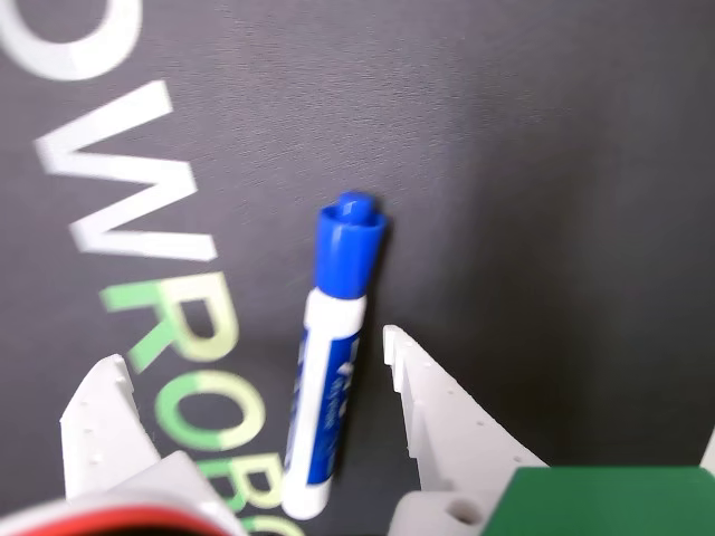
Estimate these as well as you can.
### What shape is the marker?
It is a long, thin cylinder with a narrower tip on its cap.

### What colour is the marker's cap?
Bright blue

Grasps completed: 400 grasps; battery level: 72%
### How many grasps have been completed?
400 grasps have been completed.

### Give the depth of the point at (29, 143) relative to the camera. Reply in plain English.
I'd estimate 10.5 centimetres.

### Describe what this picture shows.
A blue and white marker lies on a dark grey surface printed with large white and green letters. Two white gripper fingers reach in from the bottom, one on each side of the marker. Part of something red shows at the bottom left and part of something green at the bottom right.

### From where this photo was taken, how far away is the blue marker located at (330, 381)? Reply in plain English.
Roughly 11.8 centimetres from the viewpoint.

